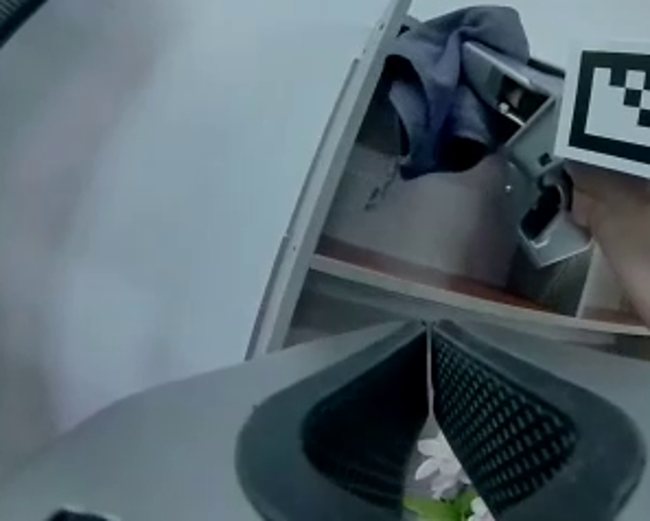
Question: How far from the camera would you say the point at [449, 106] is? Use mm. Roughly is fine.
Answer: 229

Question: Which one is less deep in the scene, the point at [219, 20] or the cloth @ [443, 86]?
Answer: cloth @ [443, 86]

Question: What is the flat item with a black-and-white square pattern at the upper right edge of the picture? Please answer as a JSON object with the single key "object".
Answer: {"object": "fiducial marker"}

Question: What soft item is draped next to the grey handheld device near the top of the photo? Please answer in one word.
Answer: Cloth

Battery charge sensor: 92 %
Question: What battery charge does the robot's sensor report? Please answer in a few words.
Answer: 92 %

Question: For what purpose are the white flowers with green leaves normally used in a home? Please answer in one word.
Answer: Decoration

